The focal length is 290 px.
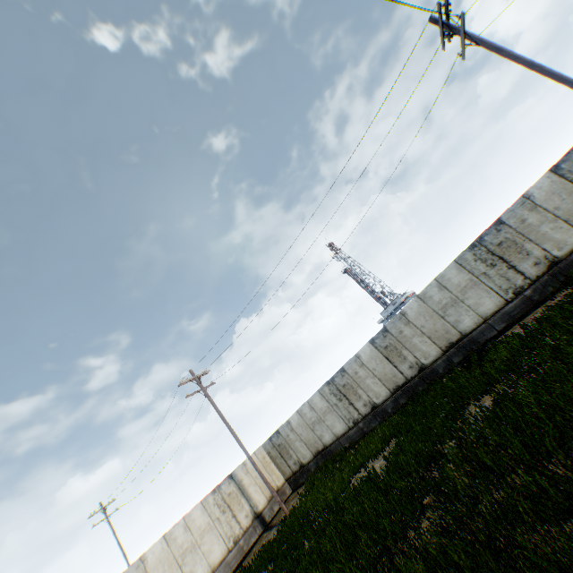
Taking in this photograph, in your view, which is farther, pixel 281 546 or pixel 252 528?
pixel 252 528

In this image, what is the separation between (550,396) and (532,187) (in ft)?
32.3

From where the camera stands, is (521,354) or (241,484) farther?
(241,484)

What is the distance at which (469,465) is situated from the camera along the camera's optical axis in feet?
20.9

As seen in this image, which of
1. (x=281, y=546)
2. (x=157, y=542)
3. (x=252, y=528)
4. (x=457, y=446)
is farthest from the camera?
(x=252, y=528)

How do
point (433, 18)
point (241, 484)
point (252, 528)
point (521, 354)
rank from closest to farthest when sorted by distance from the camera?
point (521, 354) → point (433, 18) → point (252, 528) → point (241, 484)

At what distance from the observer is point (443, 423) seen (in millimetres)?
9570

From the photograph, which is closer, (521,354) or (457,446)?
(457,446)

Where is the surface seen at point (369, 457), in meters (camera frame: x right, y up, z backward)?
(3.83, -7.92, -13.23)

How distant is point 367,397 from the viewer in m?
16.7

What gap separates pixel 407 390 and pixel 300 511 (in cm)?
796

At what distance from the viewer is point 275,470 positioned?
20.6 metres

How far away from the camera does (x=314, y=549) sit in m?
9.05

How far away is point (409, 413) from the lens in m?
13.1

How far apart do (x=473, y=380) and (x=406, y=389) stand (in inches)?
259

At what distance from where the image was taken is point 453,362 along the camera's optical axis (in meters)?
14.2

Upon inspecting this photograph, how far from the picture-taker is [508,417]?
21.6 ft

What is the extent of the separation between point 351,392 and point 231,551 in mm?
10701

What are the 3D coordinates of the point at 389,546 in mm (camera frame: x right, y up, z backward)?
(2259, -5681, -6258)

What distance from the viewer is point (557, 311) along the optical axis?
31.3ft

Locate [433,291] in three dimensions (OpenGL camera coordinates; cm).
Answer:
(742, -25, -1444)

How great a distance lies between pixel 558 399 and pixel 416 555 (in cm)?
417

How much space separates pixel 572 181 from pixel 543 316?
560 cm
